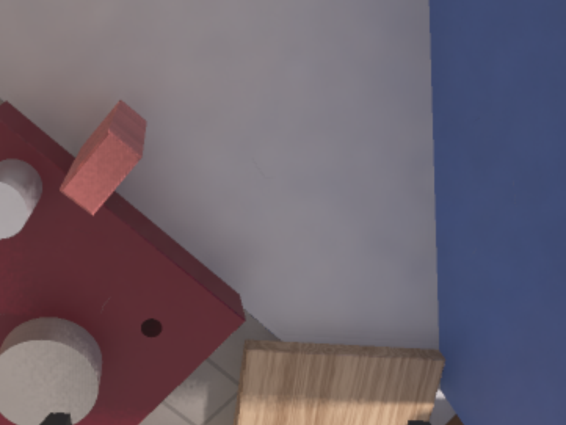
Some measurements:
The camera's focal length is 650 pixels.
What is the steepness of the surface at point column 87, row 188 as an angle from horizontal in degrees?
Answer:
0
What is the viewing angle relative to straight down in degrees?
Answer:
21
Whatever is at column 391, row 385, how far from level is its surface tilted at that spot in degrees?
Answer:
0
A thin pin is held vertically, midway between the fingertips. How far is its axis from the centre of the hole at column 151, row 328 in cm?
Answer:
4
